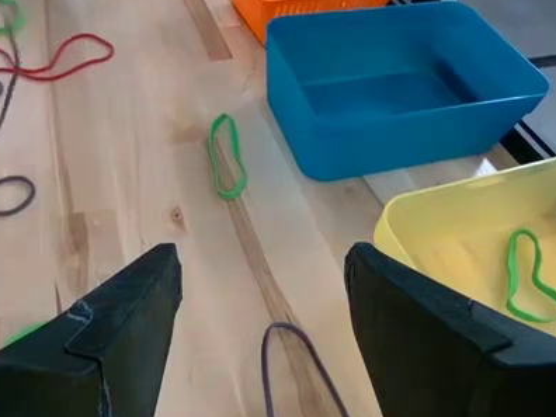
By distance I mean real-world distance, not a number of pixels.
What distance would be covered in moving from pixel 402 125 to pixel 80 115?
0.245m

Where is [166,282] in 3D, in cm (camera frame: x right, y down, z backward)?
(-2.2, 1.4, -8.7)

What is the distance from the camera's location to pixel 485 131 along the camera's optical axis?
1.153ft

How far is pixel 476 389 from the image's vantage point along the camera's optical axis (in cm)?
6.5

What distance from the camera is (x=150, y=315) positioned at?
7.8 cm

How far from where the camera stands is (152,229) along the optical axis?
0.300 m

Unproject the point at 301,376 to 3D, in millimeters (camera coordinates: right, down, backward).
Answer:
(12, 93, -259)

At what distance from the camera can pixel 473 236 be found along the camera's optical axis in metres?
0.331

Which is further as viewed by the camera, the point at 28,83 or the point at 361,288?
the point at 28,83

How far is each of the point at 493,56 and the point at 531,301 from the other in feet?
0.642

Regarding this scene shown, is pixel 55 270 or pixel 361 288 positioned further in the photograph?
pixel 55 270

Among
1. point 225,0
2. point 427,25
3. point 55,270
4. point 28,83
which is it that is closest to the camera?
point 55,270

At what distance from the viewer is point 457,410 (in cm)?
7.0

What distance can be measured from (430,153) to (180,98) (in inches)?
8.06

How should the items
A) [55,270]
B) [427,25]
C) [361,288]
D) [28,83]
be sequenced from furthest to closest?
1. [427,25]
2. [28,83]
3. [55,270]
4. [361,288]

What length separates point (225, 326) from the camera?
0.269 m

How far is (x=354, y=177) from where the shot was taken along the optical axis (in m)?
0.353

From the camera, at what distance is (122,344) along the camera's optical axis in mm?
63

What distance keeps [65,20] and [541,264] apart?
45.8cm

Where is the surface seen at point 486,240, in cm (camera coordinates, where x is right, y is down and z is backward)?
(14.1, 2.2, -33.0)

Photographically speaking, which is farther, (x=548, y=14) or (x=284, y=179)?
(x=548, y=14)

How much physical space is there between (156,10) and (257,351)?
0.362 metres

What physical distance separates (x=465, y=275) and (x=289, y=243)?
115mm
